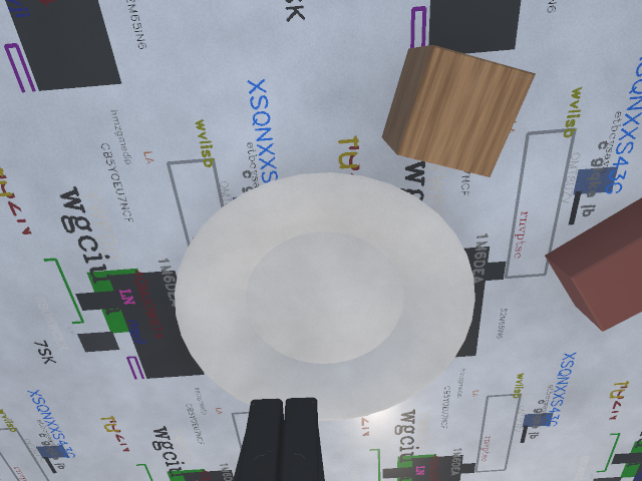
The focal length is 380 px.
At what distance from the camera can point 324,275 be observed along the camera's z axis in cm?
21.0

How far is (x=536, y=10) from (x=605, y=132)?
0.227 ft

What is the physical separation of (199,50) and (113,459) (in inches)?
11.50

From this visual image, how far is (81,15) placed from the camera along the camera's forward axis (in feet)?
0.522

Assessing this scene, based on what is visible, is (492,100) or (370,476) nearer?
(492,100)

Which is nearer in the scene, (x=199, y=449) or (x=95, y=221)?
(x=95, y=221)

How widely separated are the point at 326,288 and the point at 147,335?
0.116 m

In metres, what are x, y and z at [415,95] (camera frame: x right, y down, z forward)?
(0.035, -0.054, 0.139)

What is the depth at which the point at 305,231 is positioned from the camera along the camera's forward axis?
0.650 feet

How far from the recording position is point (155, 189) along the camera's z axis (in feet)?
0.631

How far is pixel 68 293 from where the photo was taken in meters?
0.218

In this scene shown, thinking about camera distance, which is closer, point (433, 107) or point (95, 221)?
point (433, 107)

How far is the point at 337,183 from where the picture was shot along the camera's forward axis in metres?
0.175

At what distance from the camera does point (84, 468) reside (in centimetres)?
28.5

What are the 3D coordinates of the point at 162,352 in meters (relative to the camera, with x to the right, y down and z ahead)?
(-0.101, 0.071, 0.238)

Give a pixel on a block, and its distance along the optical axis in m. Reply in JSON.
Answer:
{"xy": [454, 108], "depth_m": 0.139}

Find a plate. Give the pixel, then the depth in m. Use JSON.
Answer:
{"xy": [325, 295], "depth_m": 0.216}

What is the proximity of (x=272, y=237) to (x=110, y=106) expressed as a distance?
9.7 cm

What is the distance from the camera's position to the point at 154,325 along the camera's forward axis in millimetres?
229
